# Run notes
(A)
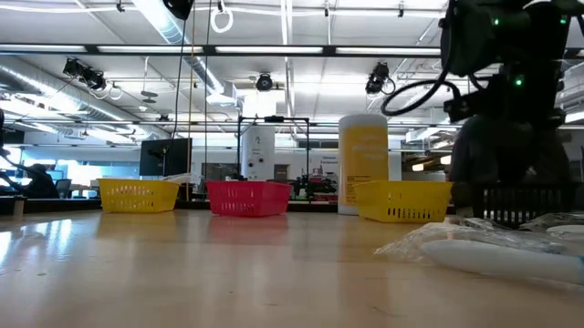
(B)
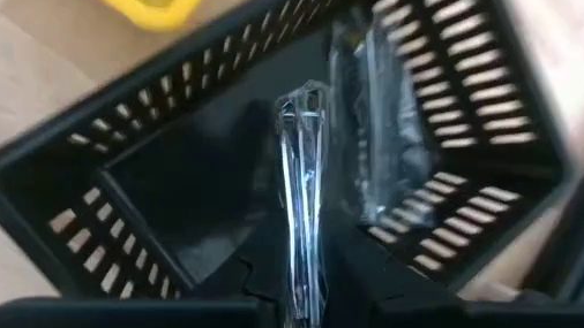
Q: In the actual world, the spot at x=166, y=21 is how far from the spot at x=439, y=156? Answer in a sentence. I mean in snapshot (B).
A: Measured in 3D, the distance from the spot at x=166, y=21 to the spot at x=439, y=156 is 13.0 cm.
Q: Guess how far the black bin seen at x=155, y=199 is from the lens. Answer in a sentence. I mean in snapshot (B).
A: Along the camera's viewing axis, the black bin seen at x=155, y=199 is 14.0 cm out.
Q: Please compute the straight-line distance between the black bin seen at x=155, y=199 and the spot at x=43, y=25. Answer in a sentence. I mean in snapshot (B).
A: The segment joining the black bin seen at x=155, y=199 and the spot at x=43, y=25 has a length of 7.4 cm.
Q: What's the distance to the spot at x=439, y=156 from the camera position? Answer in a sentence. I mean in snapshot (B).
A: The range from the camera to the spot at x=439, y=156 is 17.1 cm.
